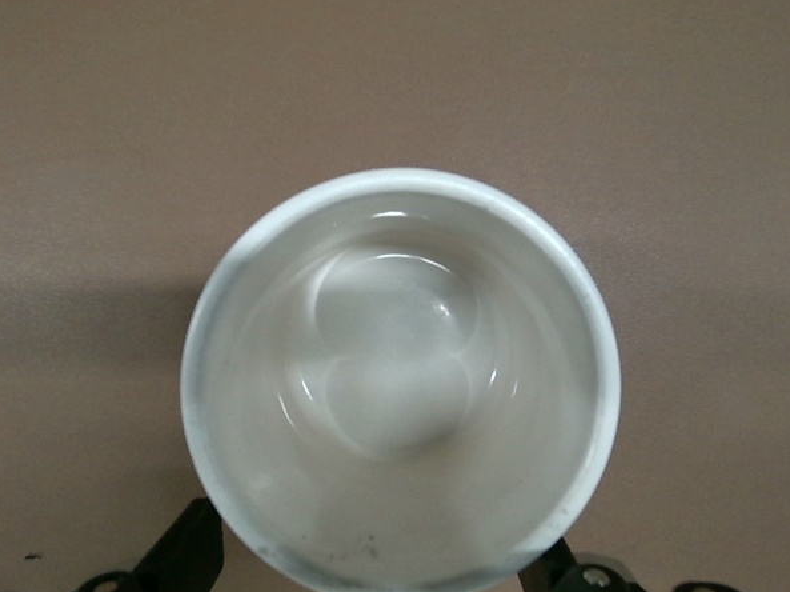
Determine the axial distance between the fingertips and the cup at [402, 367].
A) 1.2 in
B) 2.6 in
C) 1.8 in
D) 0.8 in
A
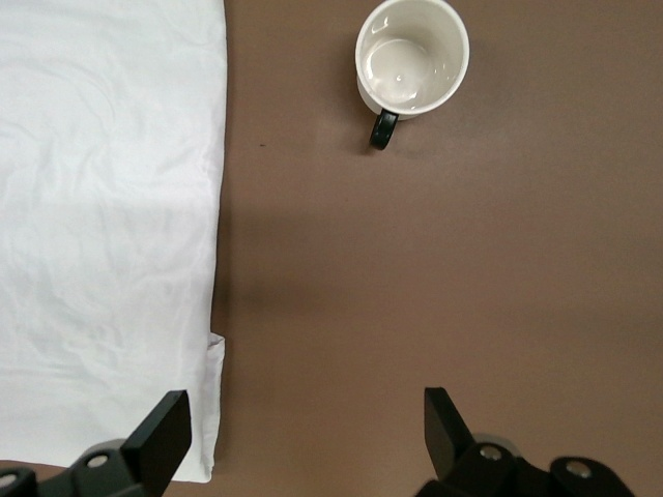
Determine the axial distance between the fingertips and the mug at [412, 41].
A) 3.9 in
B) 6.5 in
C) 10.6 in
C
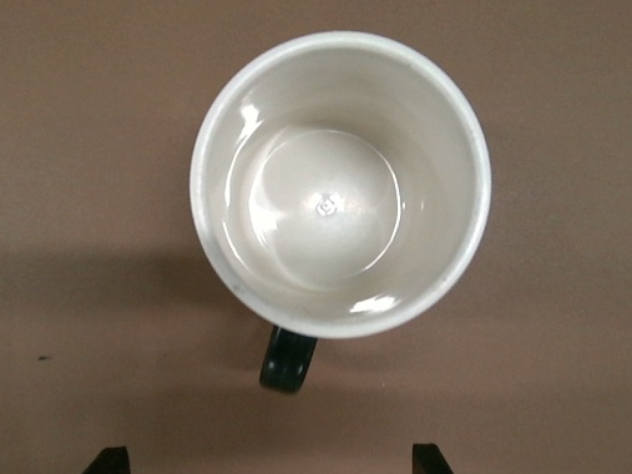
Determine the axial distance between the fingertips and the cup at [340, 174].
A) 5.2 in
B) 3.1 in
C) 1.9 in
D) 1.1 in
B
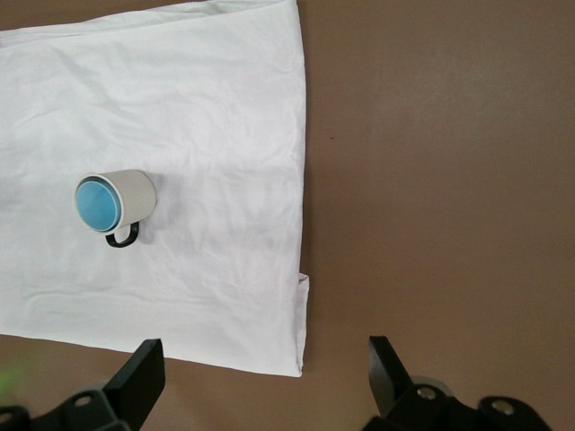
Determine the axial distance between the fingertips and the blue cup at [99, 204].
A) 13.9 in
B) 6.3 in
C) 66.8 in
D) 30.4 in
A
